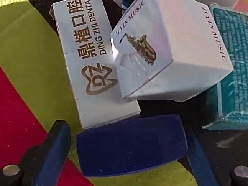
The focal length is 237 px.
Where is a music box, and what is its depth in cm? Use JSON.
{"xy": [163, 47], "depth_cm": 9.1}
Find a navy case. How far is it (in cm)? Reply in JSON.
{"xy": [132, 145], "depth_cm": 9.7}
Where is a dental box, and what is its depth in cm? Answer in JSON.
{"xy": [86, 58], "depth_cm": 12.4}
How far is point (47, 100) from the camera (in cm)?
13.0
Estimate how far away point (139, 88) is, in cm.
10.3
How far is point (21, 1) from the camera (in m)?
0.16
